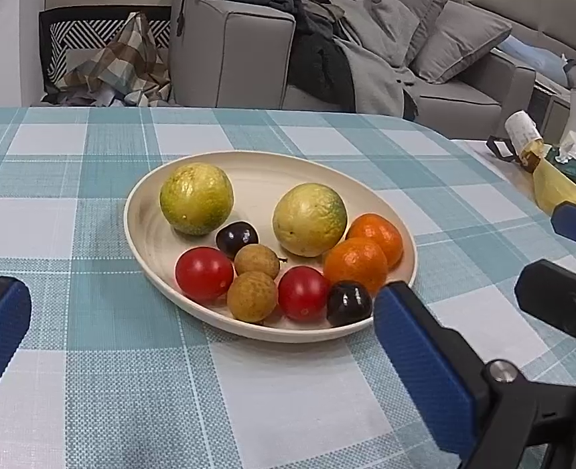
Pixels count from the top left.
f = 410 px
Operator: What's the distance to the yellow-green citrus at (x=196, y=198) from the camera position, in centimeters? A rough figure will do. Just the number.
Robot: 25
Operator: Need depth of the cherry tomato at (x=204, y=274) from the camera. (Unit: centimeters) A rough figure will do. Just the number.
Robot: 22
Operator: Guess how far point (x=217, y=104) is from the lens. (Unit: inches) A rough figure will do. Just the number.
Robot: 38
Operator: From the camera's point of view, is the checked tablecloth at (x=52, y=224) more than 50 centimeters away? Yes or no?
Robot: No.
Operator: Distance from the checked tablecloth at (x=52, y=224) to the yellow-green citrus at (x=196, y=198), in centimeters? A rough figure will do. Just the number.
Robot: 11
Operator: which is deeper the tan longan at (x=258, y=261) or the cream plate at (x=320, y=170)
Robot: cream plate
